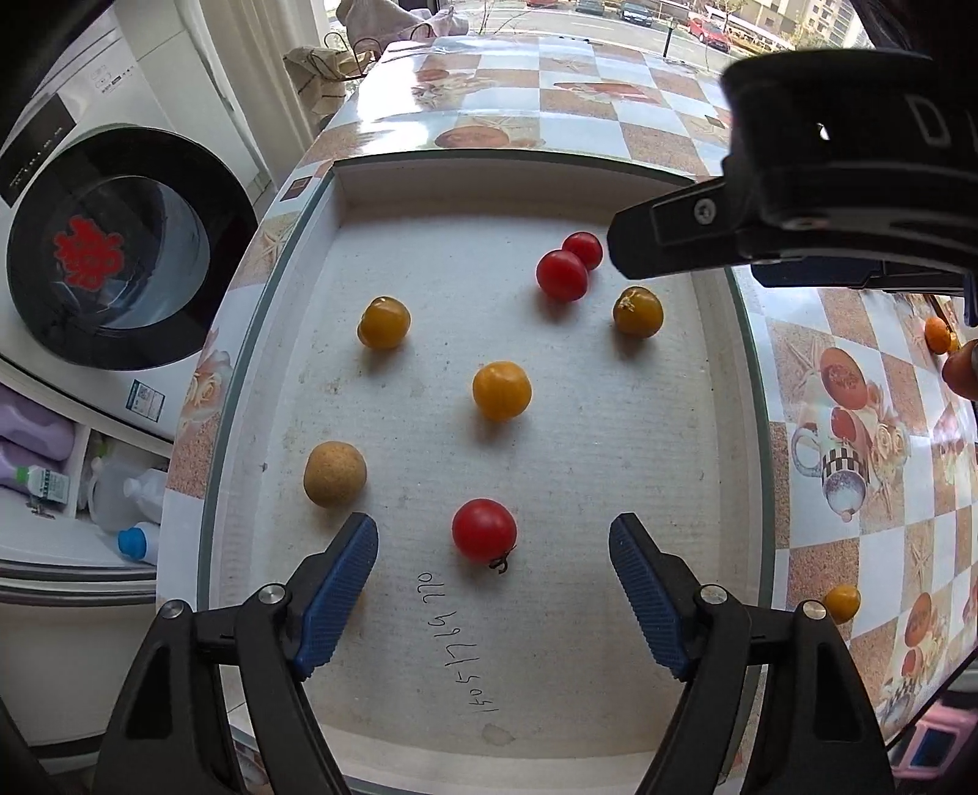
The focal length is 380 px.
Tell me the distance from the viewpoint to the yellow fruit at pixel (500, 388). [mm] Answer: about 137 mm
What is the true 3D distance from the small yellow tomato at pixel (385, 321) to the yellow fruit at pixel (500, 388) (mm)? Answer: about 55 mm
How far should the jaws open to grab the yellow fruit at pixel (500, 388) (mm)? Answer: about 21 mm
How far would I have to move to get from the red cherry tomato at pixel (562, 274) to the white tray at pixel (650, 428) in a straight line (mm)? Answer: about 75 mm
